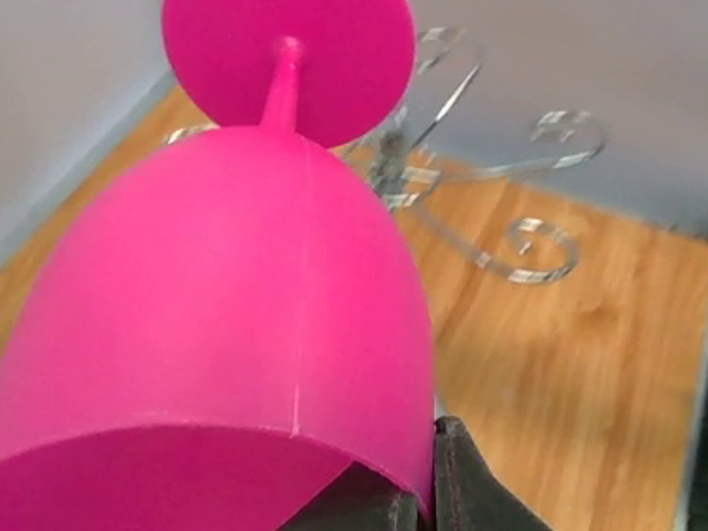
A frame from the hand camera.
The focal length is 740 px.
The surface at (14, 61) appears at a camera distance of 785 mm.
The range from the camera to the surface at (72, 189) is 877 mm.
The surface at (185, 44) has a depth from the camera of 231 mm.
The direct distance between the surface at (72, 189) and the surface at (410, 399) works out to 833 mm.
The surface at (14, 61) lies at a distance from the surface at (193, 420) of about 794 mm.
